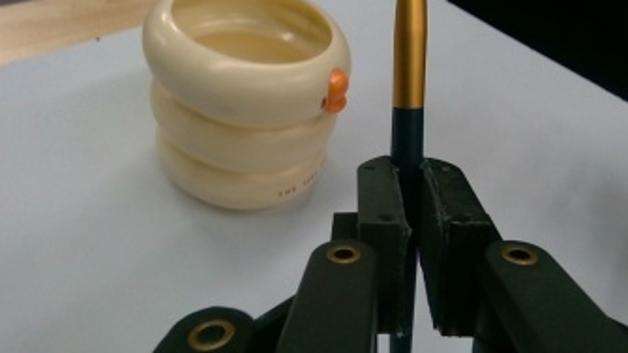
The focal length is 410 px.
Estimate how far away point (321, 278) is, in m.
0.067
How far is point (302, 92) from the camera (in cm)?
18.9
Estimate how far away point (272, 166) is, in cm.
21.8
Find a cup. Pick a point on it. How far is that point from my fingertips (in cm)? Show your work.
Where the fingertips would meet: at (401, 196), depth ≈ 11.2 cm
Cup: at (244, 47), depth ≈ 24.5 cm
Forward = object depth − fingertip depth = 24.5 − 11.2 = 13.3 cm
Right of the fingertips ≈ -8.3 cm
Down from the fingertips ≈ -8.7 cm
Total distance = √(forward² + right² + down²) = √(13.3² + (-8.3)² + (-8.7)²) = 17.9 cm
